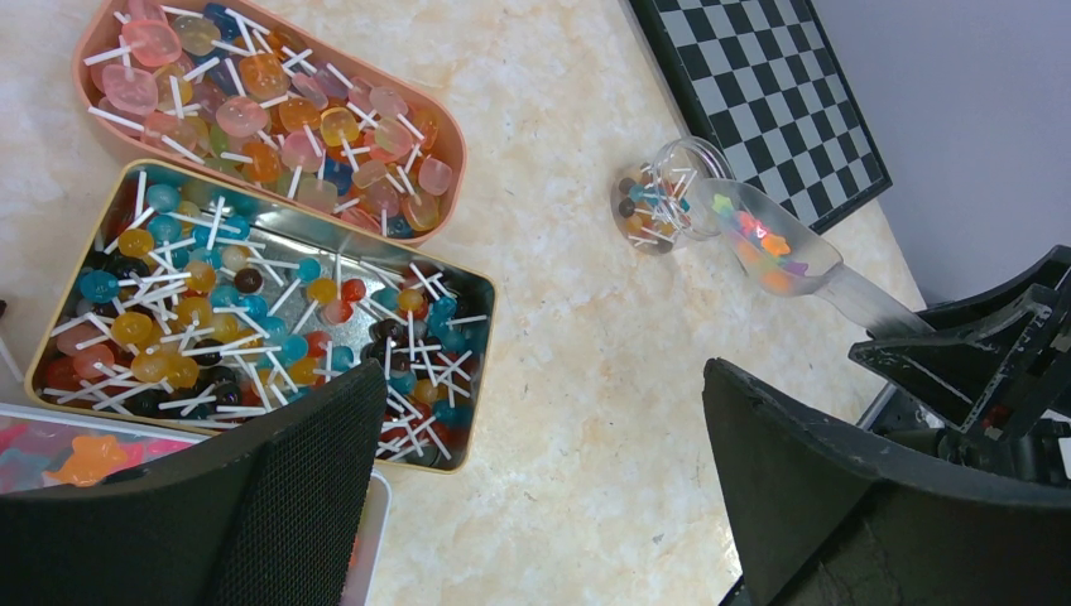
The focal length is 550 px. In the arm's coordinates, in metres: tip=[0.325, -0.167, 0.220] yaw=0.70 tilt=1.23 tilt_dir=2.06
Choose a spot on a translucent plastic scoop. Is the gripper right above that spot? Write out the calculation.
Translucent plastic scoop: pixel (789, 259)
Spot straight below the gripper: (370, 427)
Error right in the picture ~ 0.257 m
Error up in the picture ~ 0.121 m
Picture right, in the arm's axes = (cos(yaw), sin(yaw)) = (cos(0.70), sin(0.70)) = (0.765, 0.644)
Picture up, in the arm's axes = (-sin(yaw), cos(yaw)) = (-0.644, 0.765)
Move = error right * picture right + error up * picture up = 0.257 * (0.765, 0.644) + 0.121 * (-0.644, 0.765) = (0.119, 0.258) m
Target = tip + move = (0.325, -0.167) + (0.119, 0.258) = (0.444, 0.091) m
Length of the move = sqrt(0.119**2 + 0.258**2) = 0.284 m
Lined up (within 0.02 m)? 0.284 >= 0.02, so no
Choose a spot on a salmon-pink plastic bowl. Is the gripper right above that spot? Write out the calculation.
Salmon-pink plastic bowl: pixel (124, 145)
Spot straight below the gripper: (370, 427)
Error right in the picture ~ -0.135 m
Error up in the picture ~ 0.119 m
Picture right, in the arm's axes = (cos(yaw), sin(yaw)) = (cos(0.70), sin(0.70)) = (0.765, 0.644)
Picture up, in the arm's axes = (-sin(yaw), cos(yaw)) = (-0.644, 0.765)
Move = error right * picture right + error up * picture up = -0.135 * (0.765, 0.644) + 0.119 * (-0.644, 0.765) = (-0.180, 0.004) m
Target = tip + move = (0.325, -0.167) + (-0.180, 0.004) = (0.145, -0.163) m
Length of the move = sqrt((-0.180)**2 + 0.004**2) = 0.180 m
Lined up (within 0.02 m)? 0.180 >= 0.02, so no
